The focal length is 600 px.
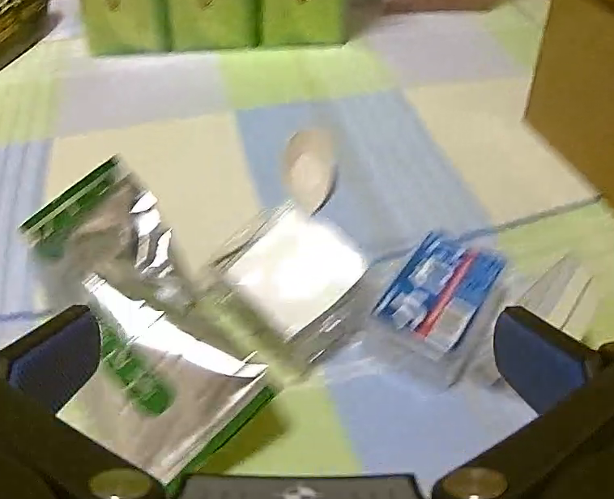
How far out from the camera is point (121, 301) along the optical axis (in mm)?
275

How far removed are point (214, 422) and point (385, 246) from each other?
0.167m

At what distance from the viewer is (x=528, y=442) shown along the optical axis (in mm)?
72

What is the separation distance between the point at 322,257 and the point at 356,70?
0.262 m

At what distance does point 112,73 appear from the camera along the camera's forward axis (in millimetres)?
502

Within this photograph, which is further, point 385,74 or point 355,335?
point 385,74

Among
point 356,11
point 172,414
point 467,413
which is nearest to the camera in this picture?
point 172,414

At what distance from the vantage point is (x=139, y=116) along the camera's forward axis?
0.460 meters

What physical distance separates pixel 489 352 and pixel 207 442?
160 mm

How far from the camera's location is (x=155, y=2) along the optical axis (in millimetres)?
492

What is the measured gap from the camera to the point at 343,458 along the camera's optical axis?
0.276 m

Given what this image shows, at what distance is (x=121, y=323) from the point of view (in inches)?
10.64

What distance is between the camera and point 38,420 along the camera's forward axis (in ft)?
0.248

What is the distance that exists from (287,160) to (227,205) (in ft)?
0.170

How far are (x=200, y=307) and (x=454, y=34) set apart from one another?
0.417m

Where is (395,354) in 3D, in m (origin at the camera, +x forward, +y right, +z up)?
(0.309, 0.045, -0.055)

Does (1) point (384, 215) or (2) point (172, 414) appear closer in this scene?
(2) point (172, 414)

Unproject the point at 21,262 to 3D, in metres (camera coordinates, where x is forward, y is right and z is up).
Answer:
(0.346, -0.176, -0.012)

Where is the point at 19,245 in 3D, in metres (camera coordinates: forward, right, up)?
(0.357, -0.183, -0.001)

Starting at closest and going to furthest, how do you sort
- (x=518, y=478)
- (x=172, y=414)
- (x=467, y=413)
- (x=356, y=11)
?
(x=518, y=478) → (x=172, y=414) → (x=467, y=413) → (x=356, y=11)

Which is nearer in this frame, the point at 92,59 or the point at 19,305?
the point at 19,305

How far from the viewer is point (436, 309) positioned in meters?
0.303

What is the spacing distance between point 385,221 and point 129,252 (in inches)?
6.48
